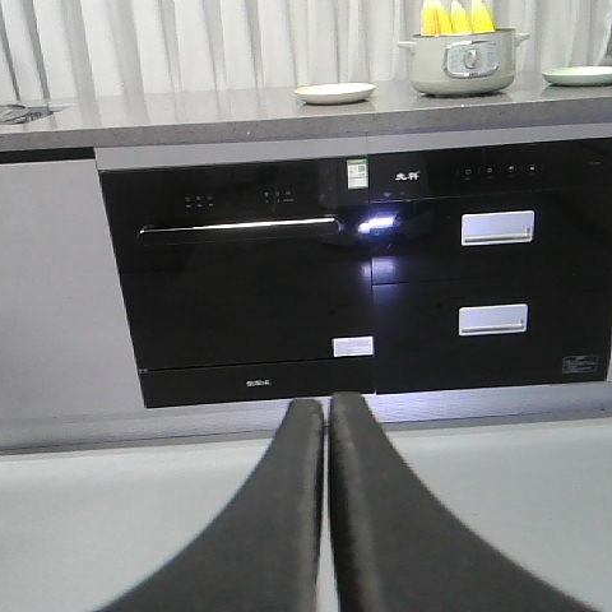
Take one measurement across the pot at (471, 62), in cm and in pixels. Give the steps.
Real size: about 22.9 cm
Endpoints: (411, 67), (514, 59)
Size in pixels = sqrt((514 - 411)^2 + (67 - 59)^2) = 103 px
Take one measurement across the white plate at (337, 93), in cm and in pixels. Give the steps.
Real size: about 17.6 cm
Endpoints: (296, 93), (370, 93)
Size in pixels = 370 - 296 = 74 px
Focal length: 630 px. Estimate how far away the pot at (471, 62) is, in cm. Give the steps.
Distance = focal length * real size / size in pixels = 630 * 22.9 / 103 = 140.1 cm
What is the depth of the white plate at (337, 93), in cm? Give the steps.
Distance = focal length * real size / size in pixels = 630 * 17.6 / 74 = 149.8 cm
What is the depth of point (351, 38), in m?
1.860
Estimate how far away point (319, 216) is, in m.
1.426
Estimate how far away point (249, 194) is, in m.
1.402
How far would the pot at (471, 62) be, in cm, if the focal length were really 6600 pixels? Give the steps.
Distance = focal length * real size / size in pixels = 6600 * 22.9 / 103 = 1467.4 cm
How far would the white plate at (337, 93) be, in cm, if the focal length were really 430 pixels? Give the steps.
Distance = focal length * real size / size in pixels = 430 * 17.6 / 74 = 102.3 cm
